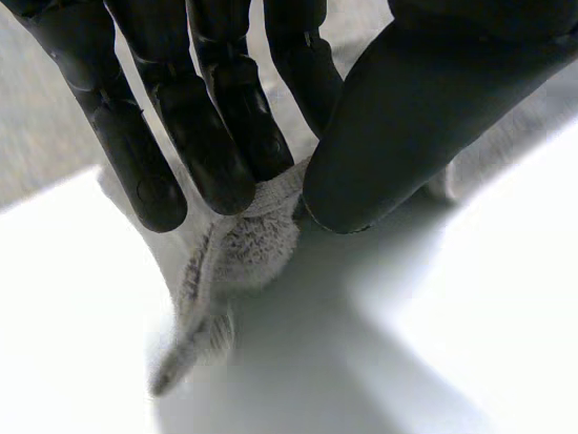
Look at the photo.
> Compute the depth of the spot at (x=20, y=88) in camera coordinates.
530 millimetres
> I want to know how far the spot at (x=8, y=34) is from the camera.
507 millimetres
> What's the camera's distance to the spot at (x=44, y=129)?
557 millimetres
